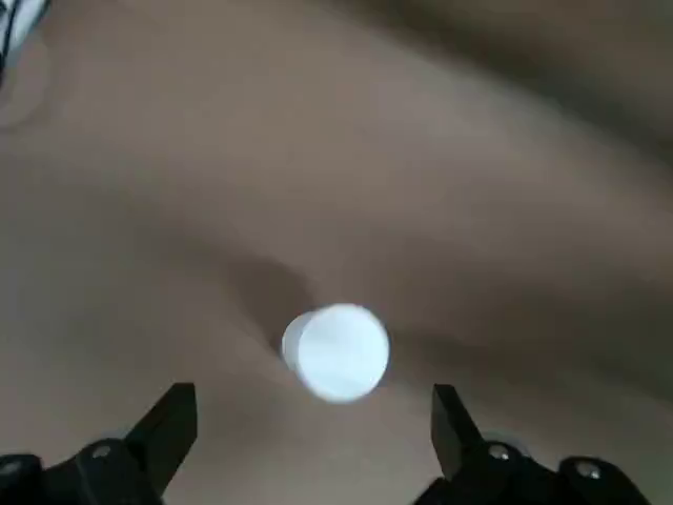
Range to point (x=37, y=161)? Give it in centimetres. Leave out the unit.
40.6

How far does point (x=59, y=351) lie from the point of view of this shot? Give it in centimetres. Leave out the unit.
37.6

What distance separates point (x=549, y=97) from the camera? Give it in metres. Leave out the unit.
0.569

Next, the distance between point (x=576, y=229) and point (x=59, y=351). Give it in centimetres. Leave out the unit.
60.7

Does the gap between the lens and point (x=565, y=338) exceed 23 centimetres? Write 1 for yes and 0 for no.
1

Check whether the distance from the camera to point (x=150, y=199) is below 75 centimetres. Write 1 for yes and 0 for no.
1

